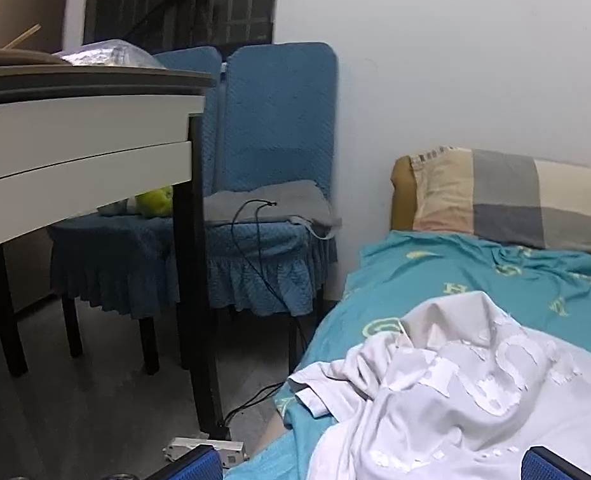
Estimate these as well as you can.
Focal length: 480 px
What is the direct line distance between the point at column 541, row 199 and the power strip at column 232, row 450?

roughly 91.8 cm

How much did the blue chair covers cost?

Can't tell from the photo.

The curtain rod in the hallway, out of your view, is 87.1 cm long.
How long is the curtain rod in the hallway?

87.1 cm

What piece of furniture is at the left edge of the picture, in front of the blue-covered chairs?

Table

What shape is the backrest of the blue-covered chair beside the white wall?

It is a tall rectangle with rounded top corners.

